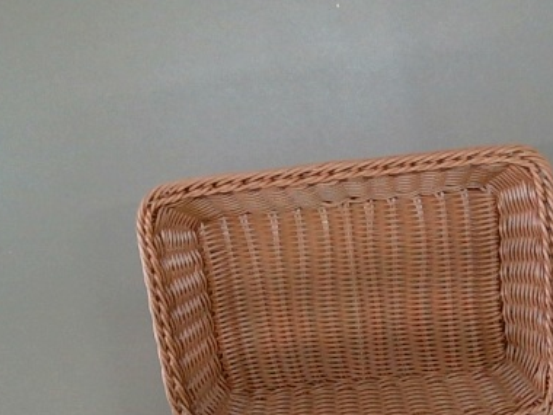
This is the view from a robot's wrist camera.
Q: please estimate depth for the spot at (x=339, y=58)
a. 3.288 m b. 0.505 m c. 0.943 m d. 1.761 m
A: b
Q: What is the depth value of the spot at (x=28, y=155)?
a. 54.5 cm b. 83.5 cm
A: a
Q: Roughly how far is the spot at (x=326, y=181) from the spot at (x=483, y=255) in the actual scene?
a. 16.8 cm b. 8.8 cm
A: a
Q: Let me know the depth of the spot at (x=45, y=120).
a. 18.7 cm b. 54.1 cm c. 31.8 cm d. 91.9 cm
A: b
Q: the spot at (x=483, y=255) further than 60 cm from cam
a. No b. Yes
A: a
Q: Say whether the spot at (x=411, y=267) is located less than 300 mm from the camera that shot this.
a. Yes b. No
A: b
